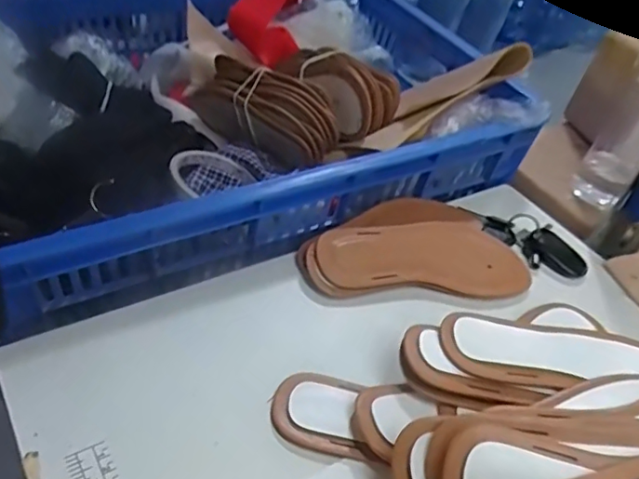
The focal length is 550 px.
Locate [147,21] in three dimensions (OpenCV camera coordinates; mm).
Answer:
(-217, -271, 689)

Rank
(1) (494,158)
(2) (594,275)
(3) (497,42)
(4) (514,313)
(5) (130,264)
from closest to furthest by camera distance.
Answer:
(5) (130,264) → (4) (514,313) → (2) (594,275) → (1) (494,158) → (3) (497,42)

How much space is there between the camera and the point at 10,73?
55.2 centimetres

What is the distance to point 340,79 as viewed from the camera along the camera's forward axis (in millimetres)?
573

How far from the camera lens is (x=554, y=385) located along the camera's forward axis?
0.38 metres

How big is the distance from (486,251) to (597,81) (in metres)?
0.33

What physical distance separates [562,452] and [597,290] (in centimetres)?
25.2

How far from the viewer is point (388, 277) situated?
1.544 feet

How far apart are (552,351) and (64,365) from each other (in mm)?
341

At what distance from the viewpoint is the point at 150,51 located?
703mm

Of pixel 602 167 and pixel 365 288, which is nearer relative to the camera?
pixel 365 288

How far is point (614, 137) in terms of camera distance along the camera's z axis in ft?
2.07

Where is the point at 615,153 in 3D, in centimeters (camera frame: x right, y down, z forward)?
(30.9, -8.8, 62.9)

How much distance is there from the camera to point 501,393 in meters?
0.37

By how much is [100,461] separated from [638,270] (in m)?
0.50

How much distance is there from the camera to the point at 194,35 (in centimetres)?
63.0

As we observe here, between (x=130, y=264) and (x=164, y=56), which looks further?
(x=164, y=56)

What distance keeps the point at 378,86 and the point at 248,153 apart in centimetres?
14.4

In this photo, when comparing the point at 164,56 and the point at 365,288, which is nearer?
the point at 365,288

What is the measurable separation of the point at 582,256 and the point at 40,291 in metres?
0.48

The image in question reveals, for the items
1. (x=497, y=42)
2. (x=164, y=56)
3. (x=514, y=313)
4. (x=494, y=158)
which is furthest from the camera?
(x=497, y=42)

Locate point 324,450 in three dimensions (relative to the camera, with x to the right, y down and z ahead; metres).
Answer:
(0.003, 0.140, 0.352)

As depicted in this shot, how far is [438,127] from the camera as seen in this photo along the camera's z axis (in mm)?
576
